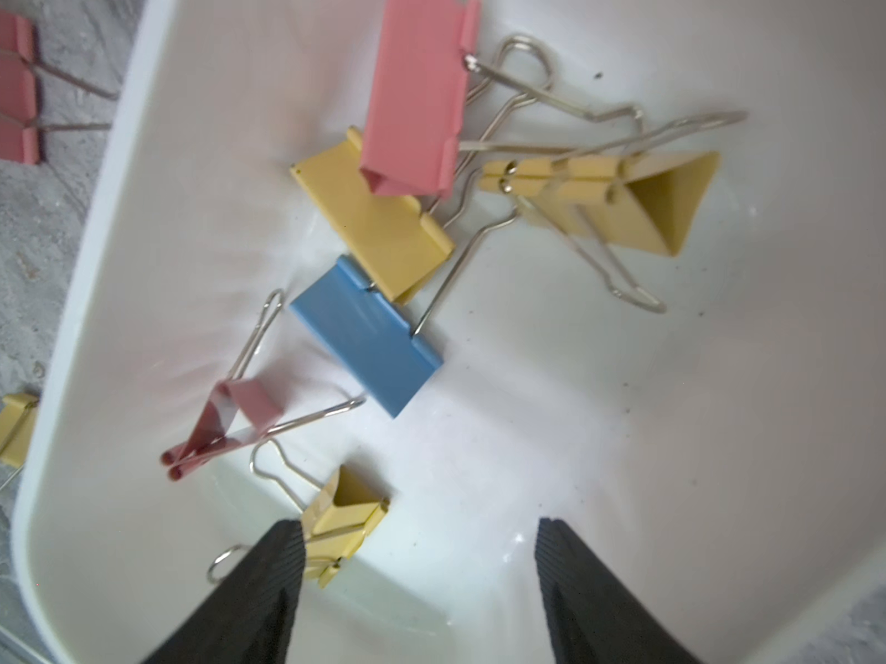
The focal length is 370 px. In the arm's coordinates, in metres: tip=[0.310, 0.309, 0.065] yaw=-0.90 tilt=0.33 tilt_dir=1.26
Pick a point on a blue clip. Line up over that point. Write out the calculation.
Blue clip: pixel (342, 310)
Going straight down, the gripper lands at: (450, 441)
Offset right in the picture ~ -0.037 m
Offset up in the picture ~ 0.048 m
Picture right, in the arm's axes = (cos(yaw), sin(yaw)) = (cos(-0.90), sin(-0.90)) = (0.622, -0.783)
Picture up, in the arm's axes = (-sin(yaw), cos(yaw)) = (0.783, 0.622)
Move = offset right * picture right + offset up * picture up = -0.037 * (0.622, -0.783) + 0.048 * (0.783, 0.622) = (0.015, 0.059) m
Goal = tip + move = (0.310, 0.309) + (0.015, 0.059) = (0.325, 0.368) m
Length of the move = sqrt(0.015**2 + 0.059**2) = 0.061 m
Already lined up (within 0.02 m)? 0.061 >= 0.02, so no
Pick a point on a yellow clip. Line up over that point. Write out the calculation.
Yellow clip: pixel (397, 243)
Going straight down, the gripper lands at: (450, 441)
Offset right in the picture ~ -0.014 m
Offset up in the picture ~ 0.070 m
Picture right, in the arm's axes = (cos(yaw), sin(yaw)) = (cos(-0.90), sin(-0.90)) = (0.622, -0.783)
Picture up, in the arm's axes = (-sin(yaw), cos(yaw)) = (0.783, 0.622)
Move = offset right * picture right + offset up * picture up = -0.014 * (0.622, -0.783) + 0.070 * (0.783, 0.622) = (0.046, 0.055) m
Goal = tip + move = (0.310, 0.309) + (0.046, 0.055) = (0.356, 0.364) m
Length of the move = sqrt(0.046**2 + 0.055**2) = 0.072 m
Already lined up (within 0.02 m)? 0.072 >= 0.02, so no
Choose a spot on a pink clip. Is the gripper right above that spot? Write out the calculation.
Pink clip: pixel (427, 29)
Going straight down, the gripper lands at: (450, 441)
Offset right in the picture ~ -0.004 m
Offset up in the picture ~ 0.121 m
Picture right, in the arm's axes = (cos(yaw), sin(yaw)) = (cos(-0.90), sin(-0.90)) = (0.622, -0.783)
Picture up, in the arm's axes = (-sin(yaw), cos(yaw)) = (0.783, 0.622)
Move = offset right * picture right + offset up * picture up = -0.004 * (0.622, -0.783) + 0.121 * (0.783, 0.622) = (0.092, 0.078) m
Goal = tip + move = (0.310, 0.309) + (0.092, 0.078) = (0.402, 0.387) m
Length of the move = sqrt(0.092**2 + 0.078**2) = 0.121 m
Lined up (within 0.02 m)? 0.121 >= 0.02, so no
